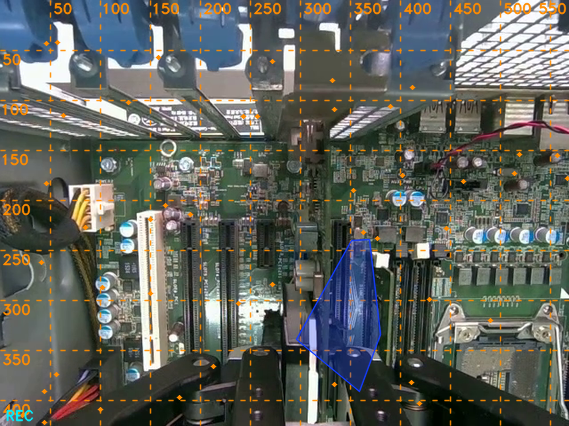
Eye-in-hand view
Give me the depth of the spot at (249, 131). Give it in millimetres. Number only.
175
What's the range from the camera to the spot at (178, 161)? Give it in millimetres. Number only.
189
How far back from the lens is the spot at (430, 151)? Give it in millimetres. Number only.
190
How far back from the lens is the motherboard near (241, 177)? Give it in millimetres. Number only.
190
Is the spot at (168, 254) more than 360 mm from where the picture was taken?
no
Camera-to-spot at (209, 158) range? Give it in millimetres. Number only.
189
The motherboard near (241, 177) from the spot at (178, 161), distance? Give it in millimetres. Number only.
35
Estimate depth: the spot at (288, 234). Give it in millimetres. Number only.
194
